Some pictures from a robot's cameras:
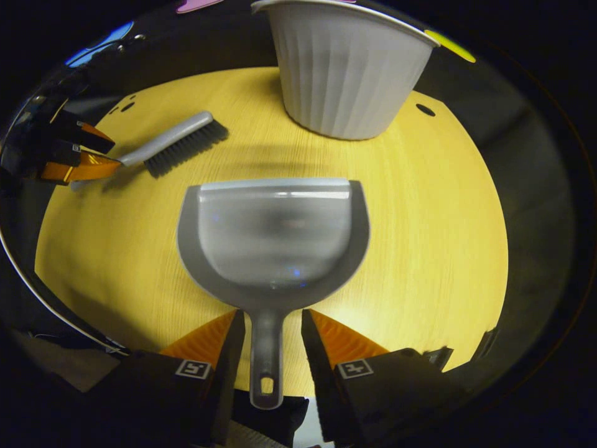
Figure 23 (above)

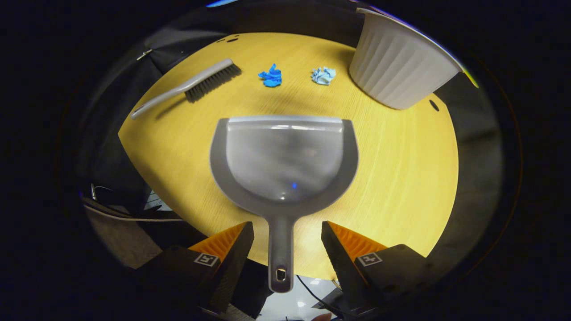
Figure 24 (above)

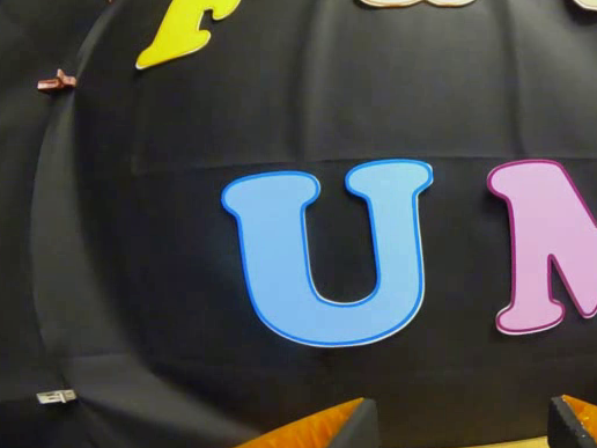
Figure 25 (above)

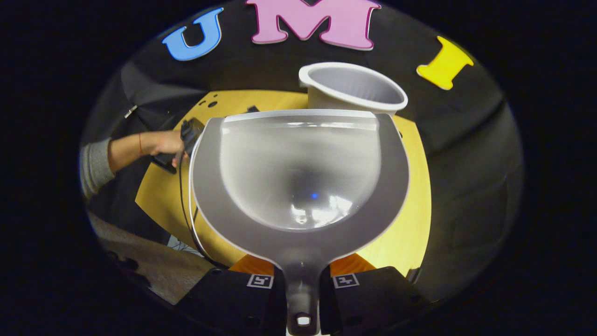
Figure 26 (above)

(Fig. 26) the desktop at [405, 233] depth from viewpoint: 331 millimeters.
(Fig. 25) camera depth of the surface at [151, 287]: 683 millimeters.
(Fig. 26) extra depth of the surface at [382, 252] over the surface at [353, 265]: 235 millimeters.
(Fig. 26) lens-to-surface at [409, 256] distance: 296 millimeters.
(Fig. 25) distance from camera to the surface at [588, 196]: 425 millimeters.
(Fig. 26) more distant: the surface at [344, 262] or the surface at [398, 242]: The surface at [398, 242].
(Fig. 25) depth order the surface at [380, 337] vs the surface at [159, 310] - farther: The surface at [159, 310].
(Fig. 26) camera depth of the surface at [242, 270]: 75 millimeters.
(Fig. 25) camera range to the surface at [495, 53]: 466 millimeters.
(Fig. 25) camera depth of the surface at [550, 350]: 459 millimeters.
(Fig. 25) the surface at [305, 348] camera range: 585 millimeters.
